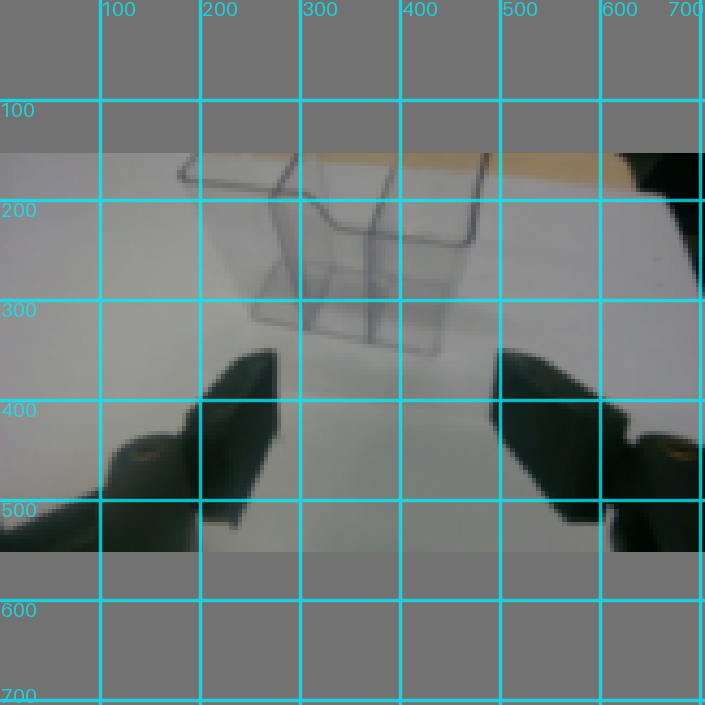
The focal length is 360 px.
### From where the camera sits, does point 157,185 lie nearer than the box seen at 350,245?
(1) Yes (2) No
2

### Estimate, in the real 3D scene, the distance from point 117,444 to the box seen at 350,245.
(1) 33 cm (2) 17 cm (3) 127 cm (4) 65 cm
2

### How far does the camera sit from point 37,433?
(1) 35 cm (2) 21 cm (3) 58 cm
2

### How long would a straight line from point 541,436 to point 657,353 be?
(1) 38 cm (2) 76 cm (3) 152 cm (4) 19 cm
4

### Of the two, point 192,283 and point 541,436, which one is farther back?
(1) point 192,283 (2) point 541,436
1

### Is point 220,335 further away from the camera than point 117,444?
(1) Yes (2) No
1

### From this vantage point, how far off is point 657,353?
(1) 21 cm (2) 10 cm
1

